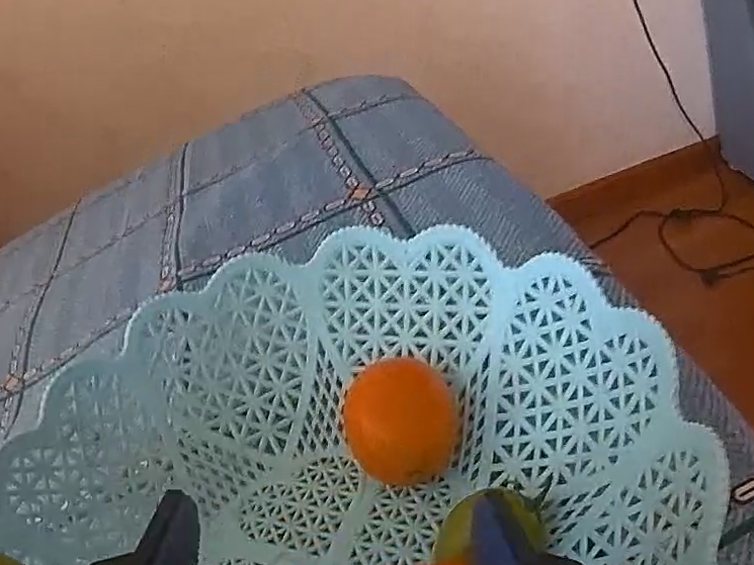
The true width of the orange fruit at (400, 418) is 3.6 cm.
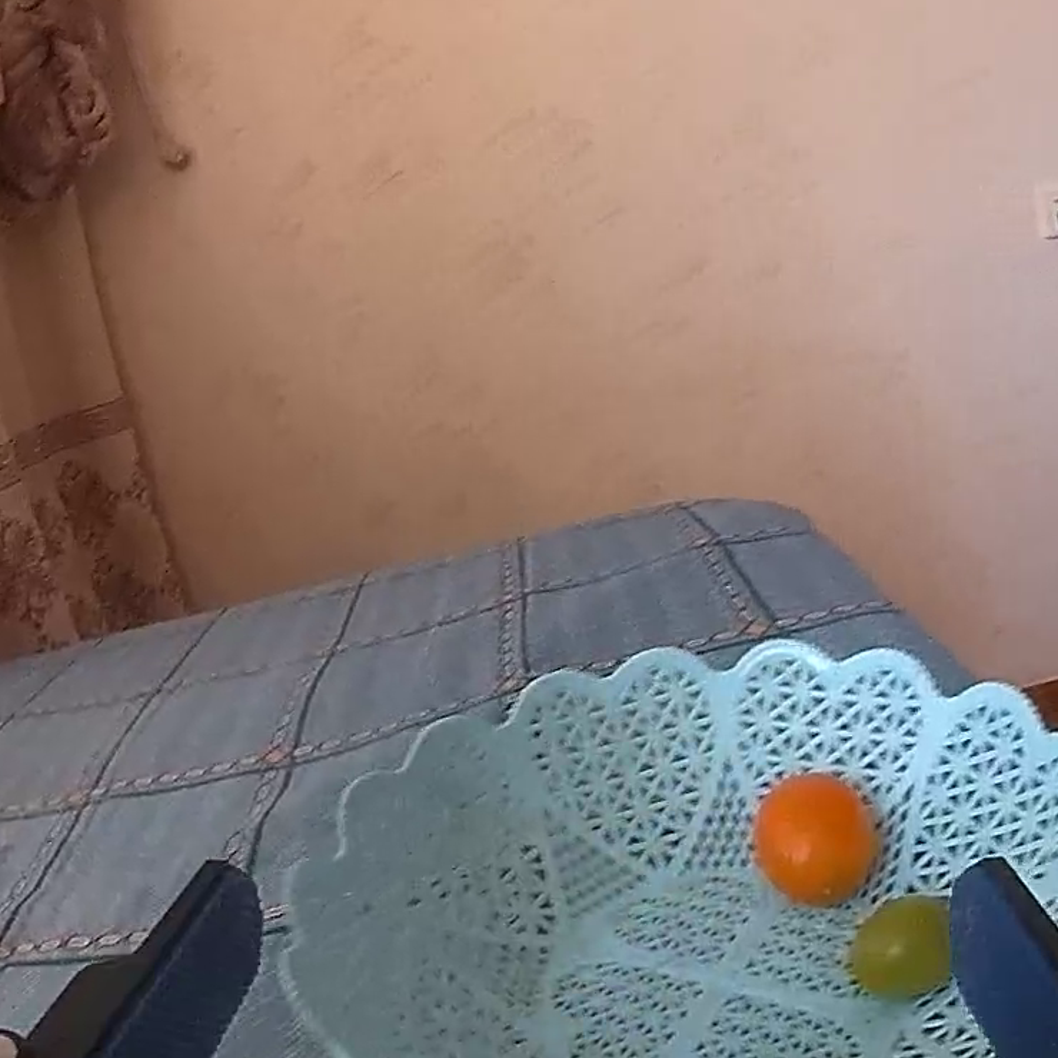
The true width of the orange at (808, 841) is 3.7 cm.
